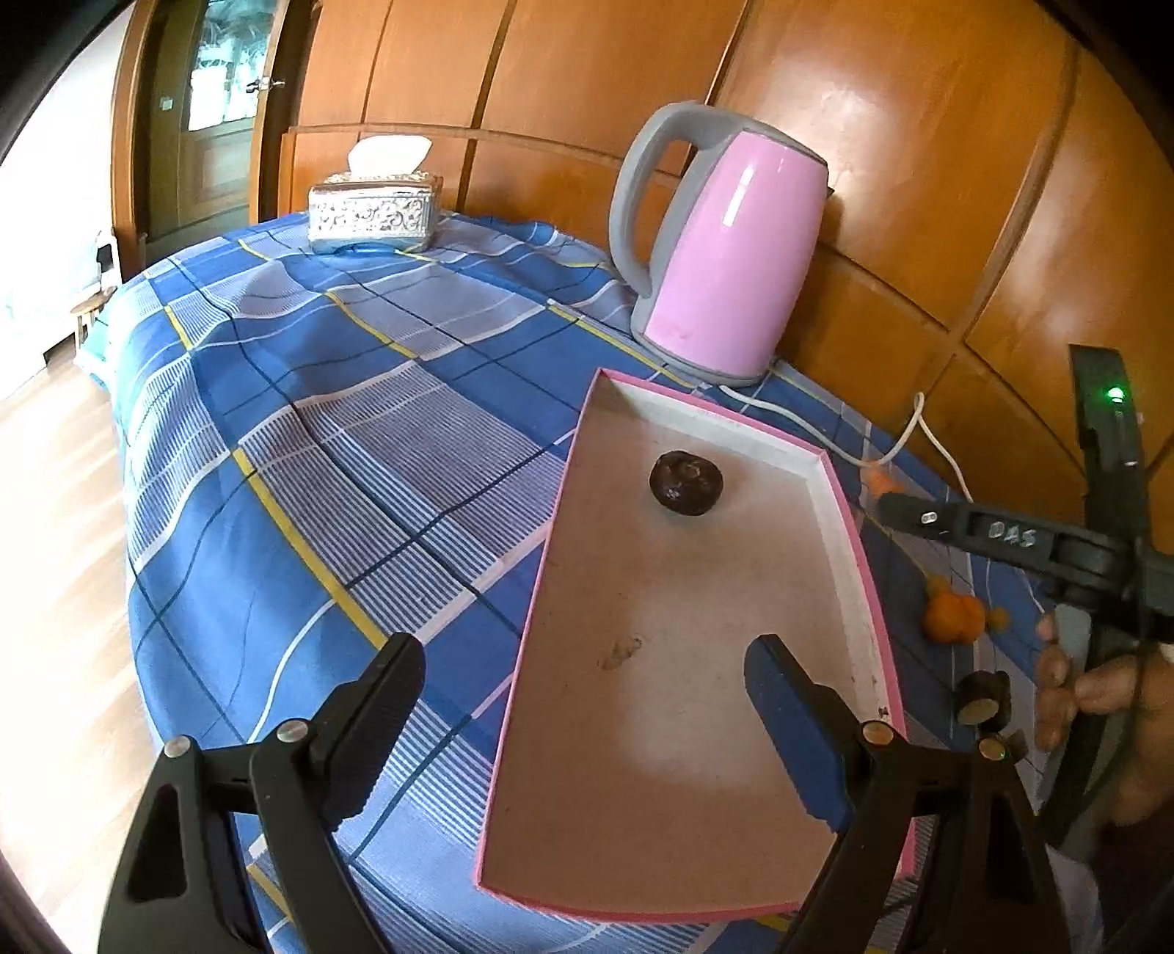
Would a gripper entering from the left border of the photo reach the tissue box seen at x=352, y=210 sooner than one entering from the right border? Yes
Which would hide a smaller part of the camera image when carried close to the lens, the dark round fruit seen at x=687, y=481 or the tissue box seen at x=352, y=210? The dark round fruit
